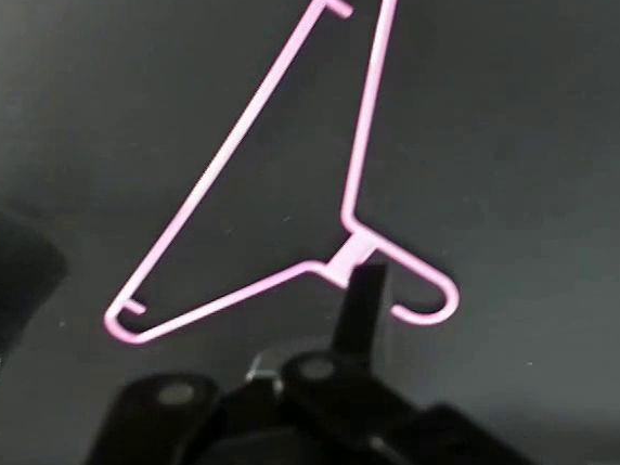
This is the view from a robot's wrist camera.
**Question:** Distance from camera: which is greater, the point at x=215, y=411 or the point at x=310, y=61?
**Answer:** Of the point at x=215, y=411 and the point at x=310, y=61, the more remote from the camera is the point at x=310, y=61.

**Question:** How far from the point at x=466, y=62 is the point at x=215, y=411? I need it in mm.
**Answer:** Going straight from the point at x=215, y=411 to the point at x=466, y=62 covers 385 mm.

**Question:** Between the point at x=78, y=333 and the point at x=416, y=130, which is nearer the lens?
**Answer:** When the point at x=416, y=130 and the point at x=78, y=333 are compared by distance to the camera, the closer is the point at x=416, y=130.

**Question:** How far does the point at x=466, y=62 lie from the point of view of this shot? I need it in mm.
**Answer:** The point at x=466, y=62 appears at a camera distance of 460 mm.

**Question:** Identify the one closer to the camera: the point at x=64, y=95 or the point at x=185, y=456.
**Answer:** Between the point at x=64, y=95 and the point at x=185, y=456, the one more in the foreground is the point at x=185, y=456.

